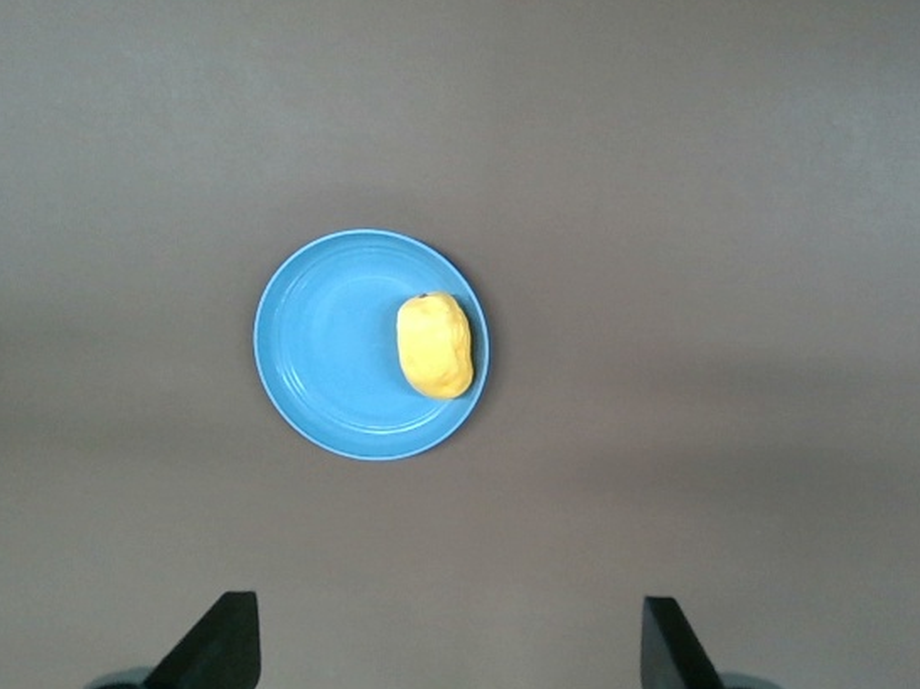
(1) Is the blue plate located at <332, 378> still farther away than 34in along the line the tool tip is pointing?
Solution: no
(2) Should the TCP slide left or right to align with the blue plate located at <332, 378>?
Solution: left
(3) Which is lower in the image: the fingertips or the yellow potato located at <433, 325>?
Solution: the fingertips
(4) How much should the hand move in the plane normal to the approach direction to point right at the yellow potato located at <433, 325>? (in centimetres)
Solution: 3.8 to the left / 5.4 up
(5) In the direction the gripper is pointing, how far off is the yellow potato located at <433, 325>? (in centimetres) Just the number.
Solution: 36.1
